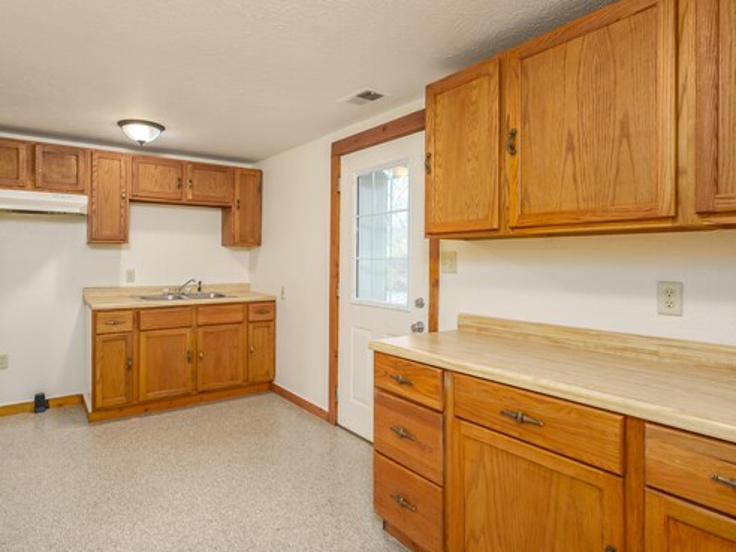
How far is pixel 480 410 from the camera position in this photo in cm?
171

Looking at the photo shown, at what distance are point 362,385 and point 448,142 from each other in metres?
1.83

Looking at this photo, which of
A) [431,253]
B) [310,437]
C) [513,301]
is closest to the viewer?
[513,301]

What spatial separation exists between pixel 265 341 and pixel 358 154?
1.95m

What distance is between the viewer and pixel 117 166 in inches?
146

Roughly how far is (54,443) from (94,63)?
246 cm

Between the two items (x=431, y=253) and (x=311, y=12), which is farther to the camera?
(x=431, y=253)

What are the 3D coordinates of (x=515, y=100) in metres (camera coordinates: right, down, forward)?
(0.59, -0.71, 1.91)

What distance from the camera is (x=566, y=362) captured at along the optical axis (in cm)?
177

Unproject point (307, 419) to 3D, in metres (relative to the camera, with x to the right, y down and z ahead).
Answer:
(-0.49, 1.13, 3.64)

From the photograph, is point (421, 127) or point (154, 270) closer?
point (421, 127)

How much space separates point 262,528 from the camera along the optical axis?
2169 mm

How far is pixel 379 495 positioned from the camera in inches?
84.6

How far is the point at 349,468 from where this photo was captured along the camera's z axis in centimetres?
281

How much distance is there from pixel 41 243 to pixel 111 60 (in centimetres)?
216

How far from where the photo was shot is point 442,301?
2.69 m

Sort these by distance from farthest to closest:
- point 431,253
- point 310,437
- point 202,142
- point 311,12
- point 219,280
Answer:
point 219,280 > point 202,142 > point 310,437 > point 431,253 > point 311,12

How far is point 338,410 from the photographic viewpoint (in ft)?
11.5

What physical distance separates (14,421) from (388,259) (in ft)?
10.2

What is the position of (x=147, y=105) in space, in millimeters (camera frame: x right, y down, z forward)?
(-1432, -1104, 2880)

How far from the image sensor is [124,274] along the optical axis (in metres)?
4.02

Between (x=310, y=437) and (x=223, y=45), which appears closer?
(x=223, y=45)

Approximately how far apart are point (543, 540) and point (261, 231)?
365cm
